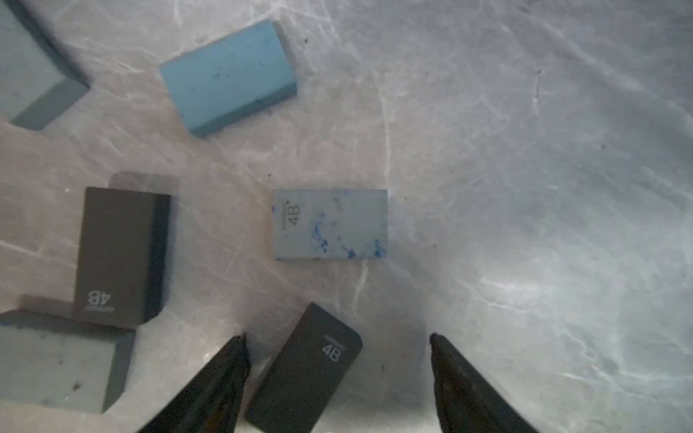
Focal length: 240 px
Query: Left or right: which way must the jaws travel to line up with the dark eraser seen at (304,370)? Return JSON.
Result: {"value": "left"}
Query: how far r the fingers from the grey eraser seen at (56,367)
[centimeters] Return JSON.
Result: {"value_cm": 9.9}
